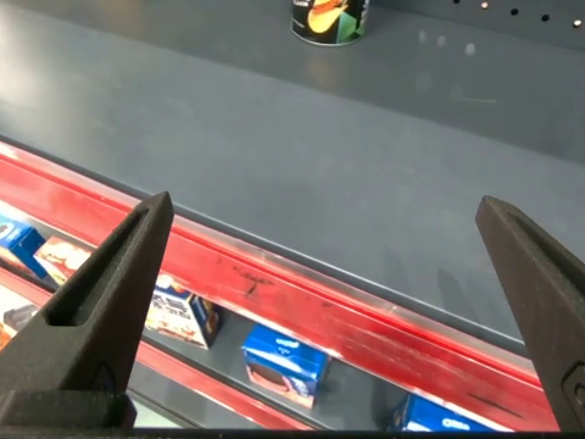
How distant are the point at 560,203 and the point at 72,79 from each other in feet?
1.155

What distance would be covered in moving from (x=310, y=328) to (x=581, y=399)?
168mm

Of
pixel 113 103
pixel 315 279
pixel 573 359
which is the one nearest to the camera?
pixel 573 359

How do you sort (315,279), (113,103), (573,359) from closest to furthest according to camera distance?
(573,359)
(315,279)
(113,103)

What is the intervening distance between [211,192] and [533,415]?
21.1 centimetres

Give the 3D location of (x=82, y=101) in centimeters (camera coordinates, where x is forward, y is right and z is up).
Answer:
(28.6, -15.2, 8.5)

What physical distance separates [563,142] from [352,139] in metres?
0.149

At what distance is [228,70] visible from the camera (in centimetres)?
31.0

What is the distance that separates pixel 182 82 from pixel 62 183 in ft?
0.375

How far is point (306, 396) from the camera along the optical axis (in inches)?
18.41

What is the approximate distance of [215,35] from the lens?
1.101ft

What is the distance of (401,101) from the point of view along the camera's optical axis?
0.295 meters

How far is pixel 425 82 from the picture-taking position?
30.7 centimetres

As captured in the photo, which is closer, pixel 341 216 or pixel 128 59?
pixel 341 216

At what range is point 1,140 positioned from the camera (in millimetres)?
268

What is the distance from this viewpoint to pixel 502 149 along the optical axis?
0.268 m

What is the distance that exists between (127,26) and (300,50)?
0.154 meters

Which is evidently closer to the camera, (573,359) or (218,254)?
(573,359)

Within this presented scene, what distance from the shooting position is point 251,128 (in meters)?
0.275

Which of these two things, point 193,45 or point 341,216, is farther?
point 193,45

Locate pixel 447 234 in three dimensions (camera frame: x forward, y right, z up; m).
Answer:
(0.228, 0.090, -0.009)

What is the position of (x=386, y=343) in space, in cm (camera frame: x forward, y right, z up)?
(21.4, 5.1, -6.7)

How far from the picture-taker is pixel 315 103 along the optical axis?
292 millimetres
